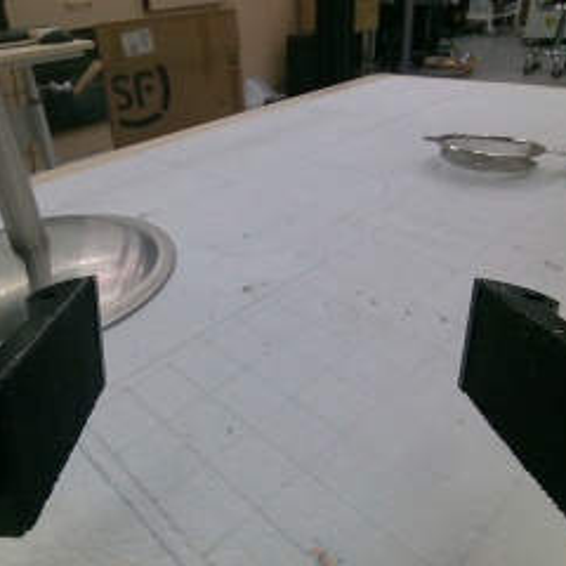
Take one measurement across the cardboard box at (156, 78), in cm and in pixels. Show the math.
True size ≈ 49.9 cm
Endpoints: (106, 86), (239, 67)
Apparent size = sqrt((239 - 106)^2 + (86 - 67)^2) = 134 px
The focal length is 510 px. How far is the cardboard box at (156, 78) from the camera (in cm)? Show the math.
Depth = focal length * true size / apparent size = 510 * 49.9 / 134 = 189.9 cm
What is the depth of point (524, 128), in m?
0.436
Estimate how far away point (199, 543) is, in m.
0.139
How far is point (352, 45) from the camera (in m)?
1.482
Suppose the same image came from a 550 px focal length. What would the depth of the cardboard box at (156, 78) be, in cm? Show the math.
Depth = focal length * true size / apparent size = 550 * 49.9 / 134 = 204.8 cm
